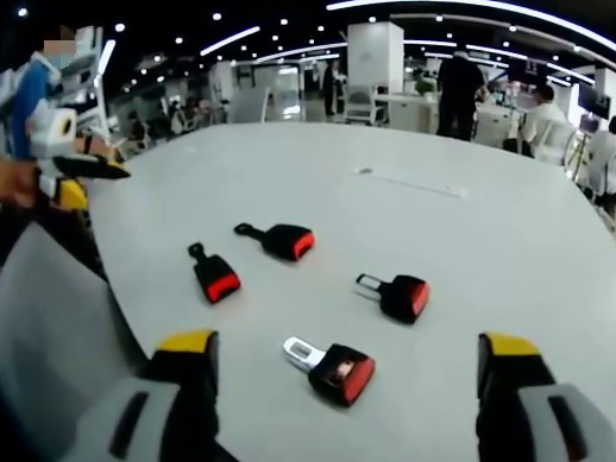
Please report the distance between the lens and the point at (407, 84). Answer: About 423.5 centimeters.
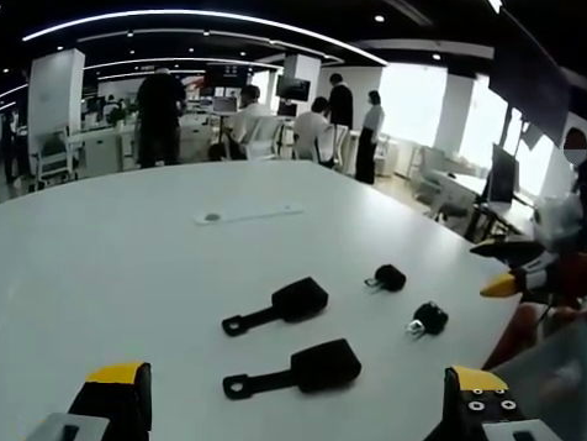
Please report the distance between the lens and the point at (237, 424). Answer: About 20.5 centimeters.
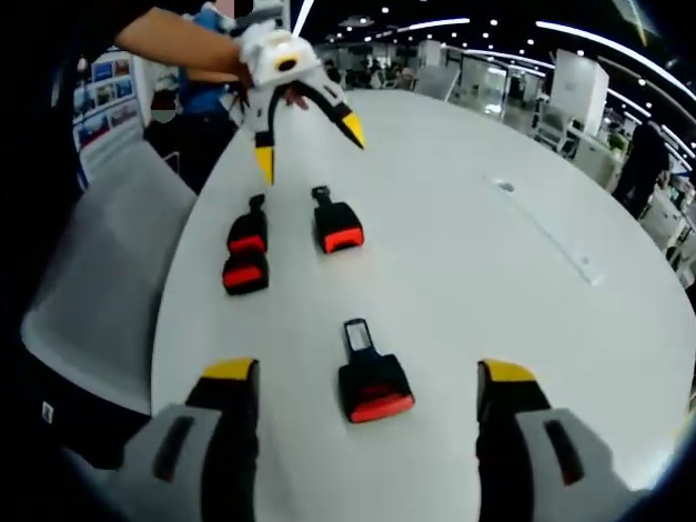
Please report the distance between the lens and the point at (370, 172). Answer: About 41.1 centimeters.
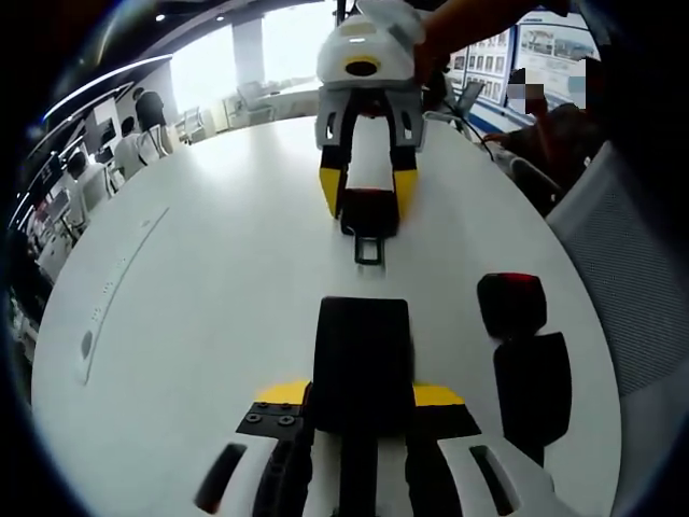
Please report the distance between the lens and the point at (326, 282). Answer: About 17.0 centimeters.
